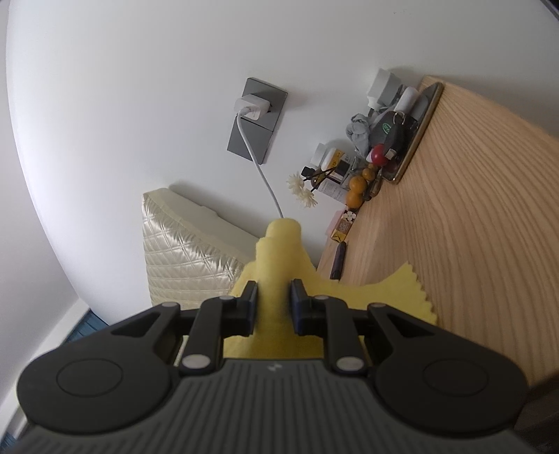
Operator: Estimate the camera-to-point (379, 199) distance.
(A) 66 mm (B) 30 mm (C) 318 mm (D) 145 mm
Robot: (C)
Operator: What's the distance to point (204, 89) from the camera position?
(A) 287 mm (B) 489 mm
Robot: (B)
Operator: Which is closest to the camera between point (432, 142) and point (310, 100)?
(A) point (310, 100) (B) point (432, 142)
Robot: (B)
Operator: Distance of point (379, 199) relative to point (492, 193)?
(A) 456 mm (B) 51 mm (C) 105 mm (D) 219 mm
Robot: (D)
